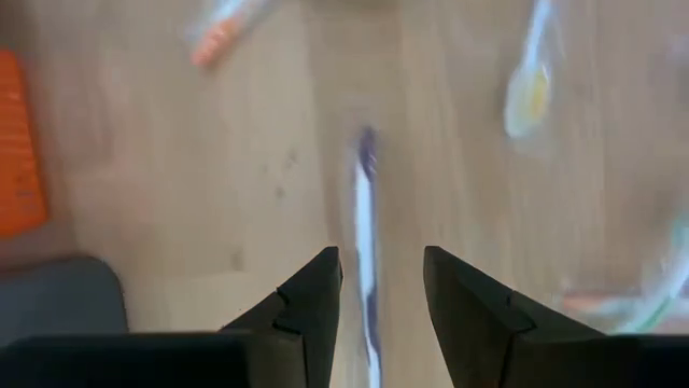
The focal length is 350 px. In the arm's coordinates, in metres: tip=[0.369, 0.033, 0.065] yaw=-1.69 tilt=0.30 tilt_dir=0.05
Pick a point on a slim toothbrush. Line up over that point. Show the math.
Slim toothbrush: at (364, 168)
Going straight down, the gripper lands at: (375, 228)
Error right in the picture ~ -0.006 m
Error up in the picture ~ 0.030 m
Picture right, in the arm's axes = (cos(yaw), sin(yaw)) = (cos(-1.69), sin(-1.69)) = (-0.119, -0.993)
Picture up, in the arm's axes = (-sin(yaw), cos(yaw)) = (0.993, -0.119)
Move = error right * picture right + error up * picture up = -0.006 * (-0.119, -0.993) + 0.030 * (0.993, -0.119) = (0.031, 0.002) m
Goal = tip + move = (0.369, 0.033) + (0.031, 0.002) = (0.400, 0.035) m
Length of the move = sqrt(0.031**2 + 0.002**2) = 0.031 m
Lined up to begin with (within 0.02 m)? 0.031 >= 0.02, so no
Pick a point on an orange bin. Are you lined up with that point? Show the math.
Orange bin: at (23, 195)
Going straight down, the gripper lands at: (375, 228)
Error right in the picture ~ -0.176 m
Error up in the picture ~ 0.018 m
Picture right, in the arm's axes = (cos(yaw), sin(yaw)) = (cos(-1.69), sin(-1.69)) = (-0.119, -0.993)
Picture up, in the arm's axes = (-sin(yaw), cos(yaw)) = (0.993, -0.119)
Move = error right * picture right + error up * picture up = -0.176 * (-0.119, -0.993) + 0.018 * (0.993, -0.119) = (0.039, 0.173) m
Goal = tip + move = (0.369, 0.033) + (0.039, 0.173) = (0.408, 0.206) m
Length of the move = sqrt(0.039**2 + 0.173**2) = 0.177 m
Lined up (within 0.02 m)? 0.177 >= 0.02, so no
